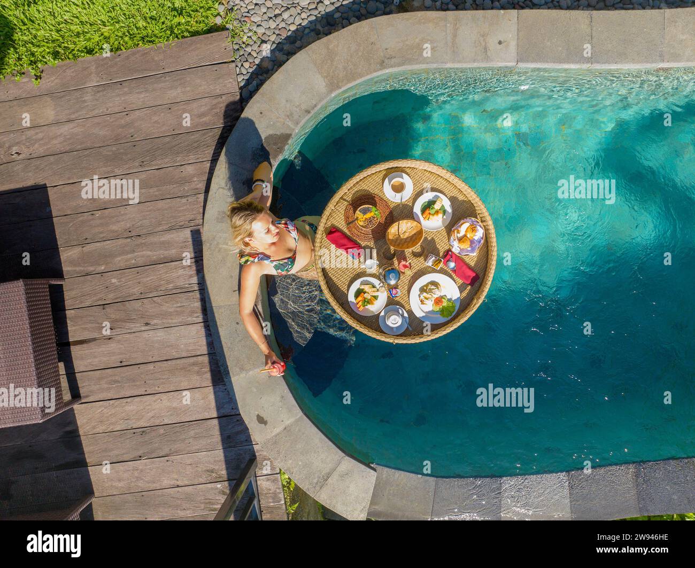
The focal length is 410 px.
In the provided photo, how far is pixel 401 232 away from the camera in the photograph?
4328mm

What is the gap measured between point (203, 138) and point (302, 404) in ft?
11.4

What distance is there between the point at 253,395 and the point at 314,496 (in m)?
1.37

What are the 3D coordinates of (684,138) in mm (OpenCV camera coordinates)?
(4265, -1840, 5223)

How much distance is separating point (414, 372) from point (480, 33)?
4063 millimetres

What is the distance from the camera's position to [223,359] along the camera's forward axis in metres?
4.98

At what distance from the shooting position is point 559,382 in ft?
17.1

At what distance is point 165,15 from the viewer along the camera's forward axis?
4.99m

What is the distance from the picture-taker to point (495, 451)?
5141 mm

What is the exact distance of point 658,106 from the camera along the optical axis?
17.0 feet

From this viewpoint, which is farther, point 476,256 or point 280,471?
point 280,471

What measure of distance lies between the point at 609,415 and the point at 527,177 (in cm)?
315

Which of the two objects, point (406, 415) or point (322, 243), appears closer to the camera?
point (322, 243)

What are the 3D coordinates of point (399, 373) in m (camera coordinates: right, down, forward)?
(0.66, 1.14, 5.25)

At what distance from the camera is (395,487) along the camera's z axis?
483cm

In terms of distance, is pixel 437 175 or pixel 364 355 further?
pixel 364 355

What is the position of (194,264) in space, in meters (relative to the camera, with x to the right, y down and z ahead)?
(-1.89, -0.24, 5.09)

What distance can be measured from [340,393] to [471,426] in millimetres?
1700

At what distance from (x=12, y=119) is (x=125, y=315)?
110 inches

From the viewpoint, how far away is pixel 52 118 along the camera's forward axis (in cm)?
511

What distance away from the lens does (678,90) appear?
16.7 ft
